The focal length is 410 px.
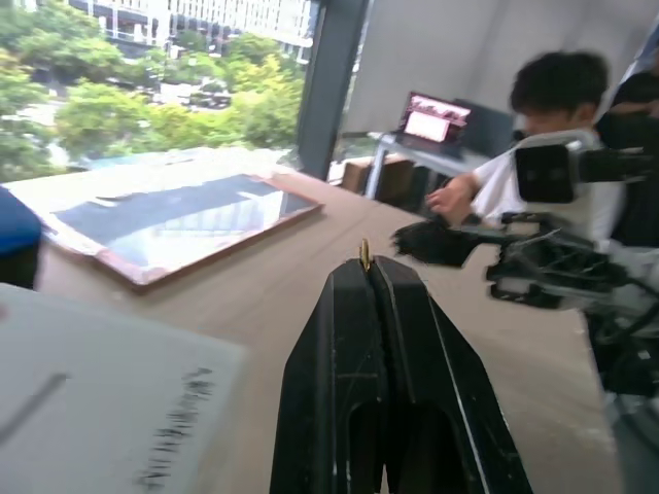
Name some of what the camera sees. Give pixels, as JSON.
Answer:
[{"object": "seated person", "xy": [536, 135]}, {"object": "lit laptop", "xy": [436, 115]}]

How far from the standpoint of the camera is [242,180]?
706 mm

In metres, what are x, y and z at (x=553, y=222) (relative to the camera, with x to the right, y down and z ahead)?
(0.139, -0.017, 0.251)

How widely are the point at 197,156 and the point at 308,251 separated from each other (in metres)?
0.349

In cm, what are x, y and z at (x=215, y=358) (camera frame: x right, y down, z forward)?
(-4.8, 4.6, 17.0)

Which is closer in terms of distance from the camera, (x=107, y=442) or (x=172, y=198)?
(x=107, y=442)

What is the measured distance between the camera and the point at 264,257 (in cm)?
50.9

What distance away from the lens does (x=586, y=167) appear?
0.242m

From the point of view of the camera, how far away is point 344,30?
94.7 centimetres

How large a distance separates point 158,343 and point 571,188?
24.8 cm

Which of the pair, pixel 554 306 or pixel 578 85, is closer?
pixel 554 306

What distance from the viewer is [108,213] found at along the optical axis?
48.5 cm

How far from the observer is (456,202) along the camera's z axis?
98.5 cm

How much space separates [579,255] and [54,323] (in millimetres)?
272

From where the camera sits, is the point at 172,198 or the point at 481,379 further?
the point at 172,198

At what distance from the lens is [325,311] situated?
74mm

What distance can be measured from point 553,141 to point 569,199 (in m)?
0.038

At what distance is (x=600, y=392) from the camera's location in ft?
1.424
